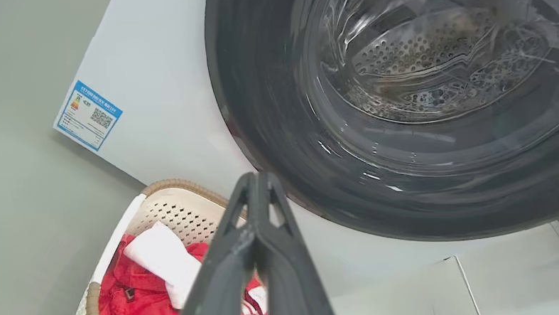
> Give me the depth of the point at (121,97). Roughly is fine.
0.43 m or so.
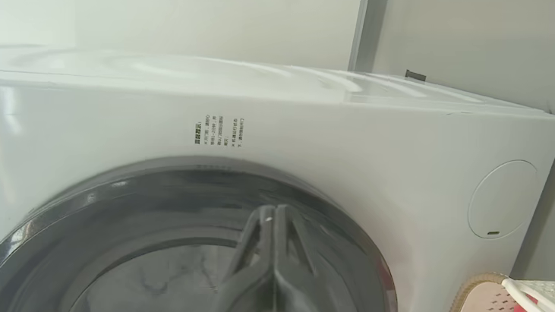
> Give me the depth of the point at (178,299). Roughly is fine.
0.46 m or so.
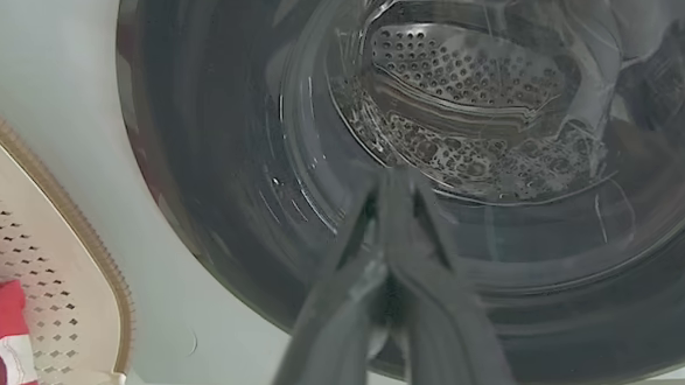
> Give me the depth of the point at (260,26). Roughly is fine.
0.34 m or so.
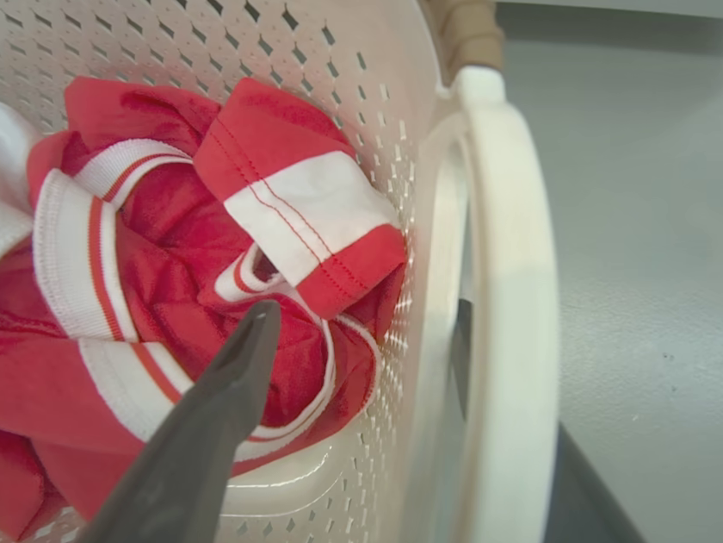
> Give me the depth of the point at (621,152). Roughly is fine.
0.20 m or so.
